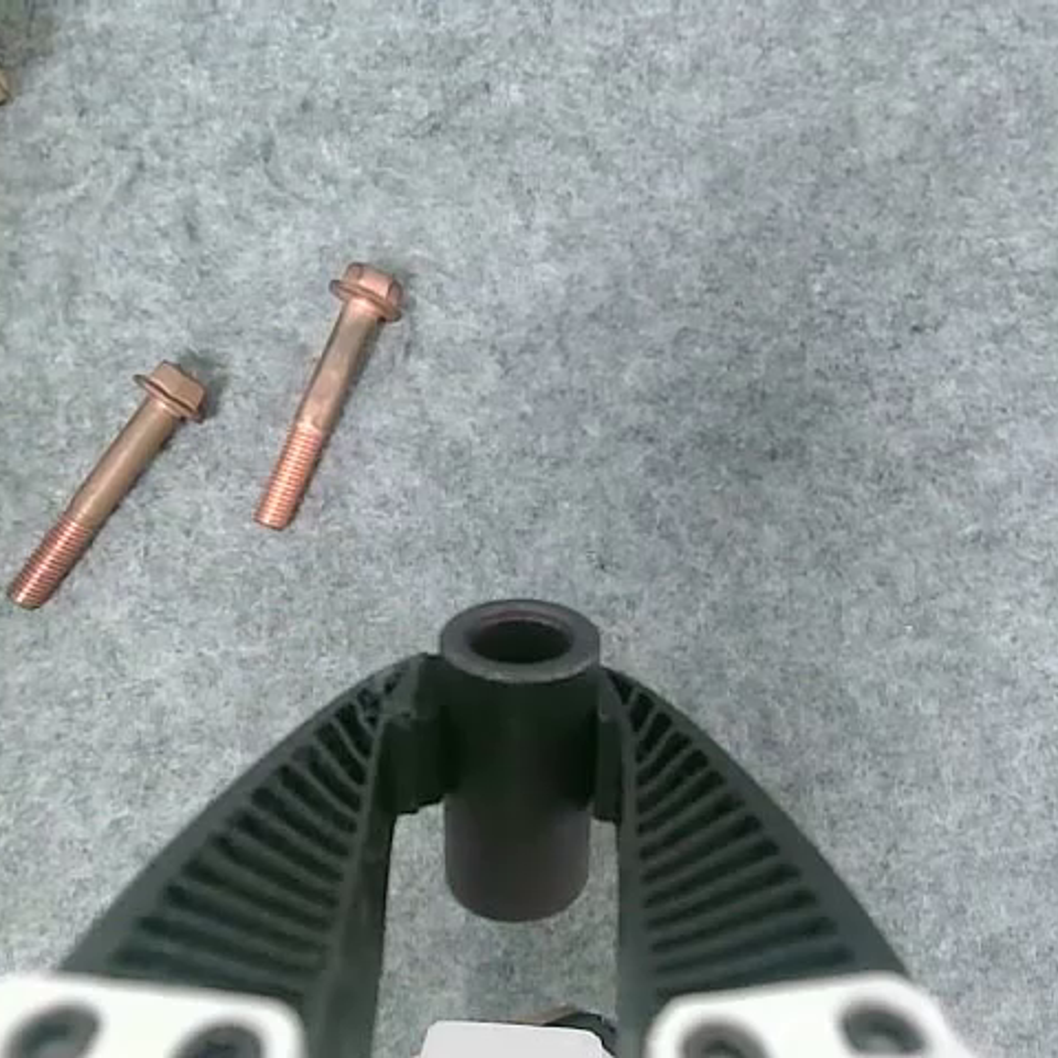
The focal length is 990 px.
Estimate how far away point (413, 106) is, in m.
0.291
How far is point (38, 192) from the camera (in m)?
0.285
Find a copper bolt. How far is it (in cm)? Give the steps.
Pixel: (371, 296)
Endpoints: (256, 518), (379, 271)
Size in pixels = sqrt((379 - 256)^2 + (518 - 271)^2) = 276 px
Real size: about 7.4 cm
Depth = focal length * real size / size in pixels = 990 * 7.4 / 276 = 26.5 cm
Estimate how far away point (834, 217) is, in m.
0.290
